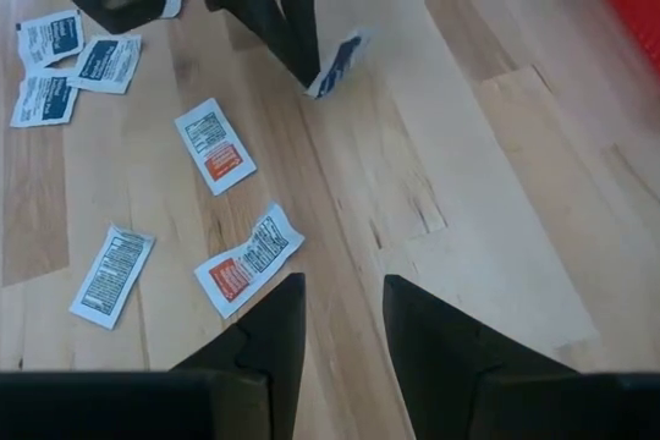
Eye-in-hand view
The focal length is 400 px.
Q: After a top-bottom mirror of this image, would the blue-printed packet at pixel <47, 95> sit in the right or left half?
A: left
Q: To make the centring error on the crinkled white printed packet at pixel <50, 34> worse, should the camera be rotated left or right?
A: right
